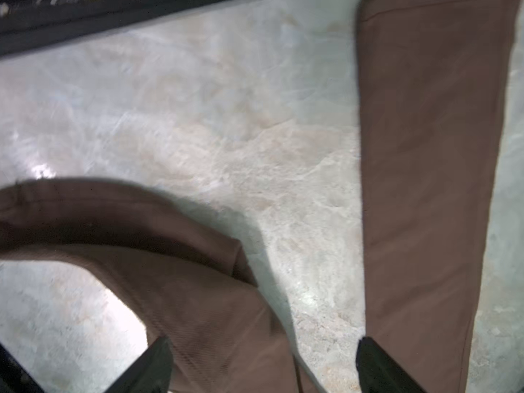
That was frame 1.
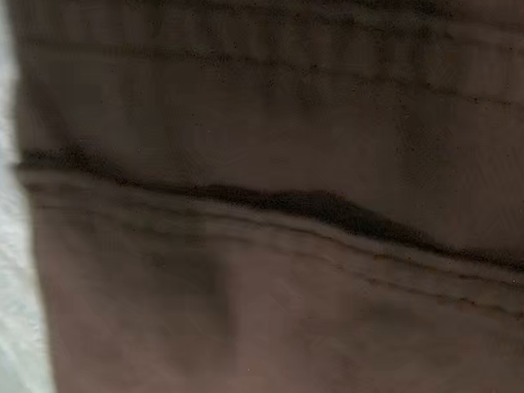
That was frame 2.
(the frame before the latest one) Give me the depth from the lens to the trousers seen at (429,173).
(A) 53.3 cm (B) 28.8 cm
(B) 28.8 cm
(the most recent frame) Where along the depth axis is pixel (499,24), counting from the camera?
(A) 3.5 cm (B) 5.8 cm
(B) 5.8 cm
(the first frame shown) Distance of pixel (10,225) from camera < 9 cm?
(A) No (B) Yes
(A) No
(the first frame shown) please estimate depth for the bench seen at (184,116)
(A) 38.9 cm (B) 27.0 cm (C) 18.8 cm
(C) 18.8 cm
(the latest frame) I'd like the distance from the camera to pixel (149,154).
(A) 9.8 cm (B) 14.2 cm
(A) 9.8 cm
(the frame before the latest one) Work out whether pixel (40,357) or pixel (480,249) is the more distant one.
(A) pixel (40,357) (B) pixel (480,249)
(B) pixel (480,249)
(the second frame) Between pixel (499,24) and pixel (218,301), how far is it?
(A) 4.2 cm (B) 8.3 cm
(B) 8.3 cm
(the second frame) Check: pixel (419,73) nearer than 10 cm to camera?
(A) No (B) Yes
(B) Yes
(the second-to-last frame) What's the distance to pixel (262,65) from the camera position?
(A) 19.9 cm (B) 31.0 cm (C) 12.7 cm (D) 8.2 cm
(A) 19.9 cm
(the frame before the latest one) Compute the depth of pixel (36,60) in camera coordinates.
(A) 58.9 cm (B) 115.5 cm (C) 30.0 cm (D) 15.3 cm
(D) 15.3 cm
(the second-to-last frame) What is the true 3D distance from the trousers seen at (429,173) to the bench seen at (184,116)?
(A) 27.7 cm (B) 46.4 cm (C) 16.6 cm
(A) 27.7 cm
